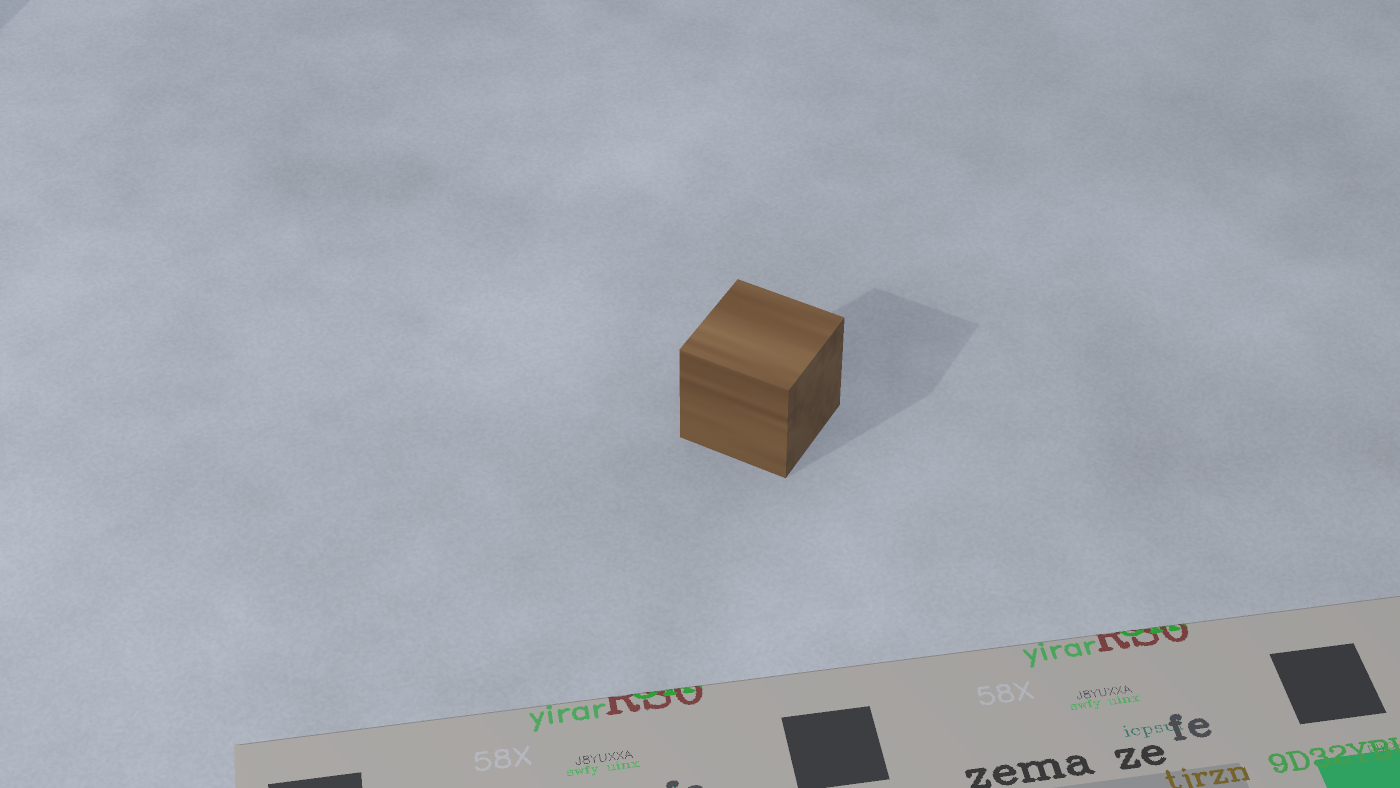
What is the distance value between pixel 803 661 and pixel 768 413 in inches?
1.88

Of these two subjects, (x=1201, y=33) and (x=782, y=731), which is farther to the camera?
(x=1201, y=33)

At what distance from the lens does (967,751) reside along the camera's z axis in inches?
10.95

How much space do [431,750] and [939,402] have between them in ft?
0.629

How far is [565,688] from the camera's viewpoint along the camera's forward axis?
0.400 metres

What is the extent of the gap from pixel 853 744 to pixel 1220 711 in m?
0.044

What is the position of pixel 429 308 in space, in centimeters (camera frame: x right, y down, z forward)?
(-5.3, -1.7, 46.9)

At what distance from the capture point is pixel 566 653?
40.5cm

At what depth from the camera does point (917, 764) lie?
0.908 feet

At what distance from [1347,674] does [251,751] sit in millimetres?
131

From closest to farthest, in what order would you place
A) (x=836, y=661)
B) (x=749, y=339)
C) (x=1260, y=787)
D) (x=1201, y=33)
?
(x=1260, y=787) < (x=836, y=661) < (x=749, y=339) < (x=1201, y=33)

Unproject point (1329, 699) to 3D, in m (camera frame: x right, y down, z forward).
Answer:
(0.075, 0.036, 0.284)

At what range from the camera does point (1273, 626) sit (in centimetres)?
29.2

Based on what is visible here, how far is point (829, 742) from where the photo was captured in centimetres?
27.9

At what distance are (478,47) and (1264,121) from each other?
0.568 feet

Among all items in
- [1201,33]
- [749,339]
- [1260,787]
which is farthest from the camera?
[1201,33]

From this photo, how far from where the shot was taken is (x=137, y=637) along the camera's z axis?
0.408 meters

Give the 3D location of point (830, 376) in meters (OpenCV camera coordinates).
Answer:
(0.024, -0.003, 0.438)

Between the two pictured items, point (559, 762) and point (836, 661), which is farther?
point (836, 661)

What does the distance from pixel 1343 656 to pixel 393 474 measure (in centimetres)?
20.0

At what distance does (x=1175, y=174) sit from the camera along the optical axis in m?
0.500

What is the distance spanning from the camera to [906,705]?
11.15 inches
